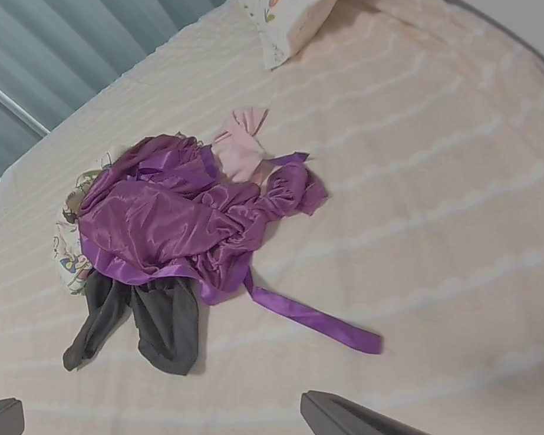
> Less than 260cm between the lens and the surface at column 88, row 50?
yes
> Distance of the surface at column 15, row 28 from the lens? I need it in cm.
Maybe 106.2cm.
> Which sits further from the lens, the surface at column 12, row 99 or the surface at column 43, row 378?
The surface at column 12, row 99.
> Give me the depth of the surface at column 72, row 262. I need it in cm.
39.0cm or so.
